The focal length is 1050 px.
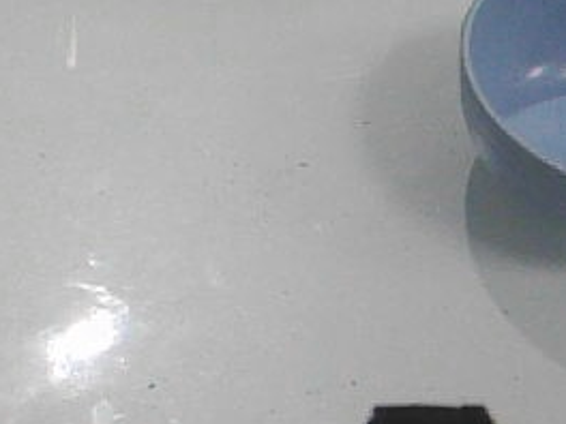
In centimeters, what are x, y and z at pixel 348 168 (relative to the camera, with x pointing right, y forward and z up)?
(2.7, 44.3, 1.8)

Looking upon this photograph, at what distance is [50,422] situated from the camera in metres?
0.359

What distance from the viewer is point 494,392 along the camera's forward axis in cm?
38.2

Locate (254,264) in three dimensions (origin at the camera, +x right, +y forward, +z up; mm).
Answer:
(-11, 408, -20)

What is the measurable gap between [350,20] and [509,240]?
0.136 meters

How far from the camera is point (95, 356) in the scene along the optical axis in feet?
1.235

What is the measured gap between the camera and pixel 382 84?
1.555ft

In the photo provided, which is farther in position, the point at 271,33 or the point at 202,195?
the point at 271,33

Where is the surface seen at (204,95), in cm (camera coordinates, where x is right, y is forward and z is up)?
(-3.4, 46.2, 5.1)

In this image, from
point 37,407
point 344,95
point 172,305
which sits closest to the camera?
point 37,407

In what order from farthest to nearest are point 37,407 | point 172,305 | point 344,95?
point 344,95 > point 172,305 > point 37,407

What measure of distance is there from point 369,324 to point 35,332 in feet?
0.406

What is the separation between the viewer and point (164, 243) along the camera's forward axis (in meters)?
0.411

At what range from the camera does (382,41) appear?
0.490 meters

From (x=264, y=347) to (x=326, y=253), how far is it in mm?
50

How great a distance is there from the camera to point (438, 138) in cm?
45.7

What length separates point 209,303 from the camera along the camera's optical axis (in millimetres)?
395

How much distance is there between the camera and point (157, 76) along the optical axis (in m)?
0.467

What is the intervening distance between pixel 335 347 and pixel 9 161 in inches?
6.14

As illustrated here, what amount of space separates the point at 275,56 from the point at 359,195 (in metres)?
0.086

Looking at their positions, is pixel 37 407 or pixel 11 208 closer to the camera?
pixel 37 407

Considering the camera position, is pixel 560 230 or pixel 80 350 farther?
pixel 560 230

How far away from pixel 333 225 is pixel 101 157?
10.0 cm
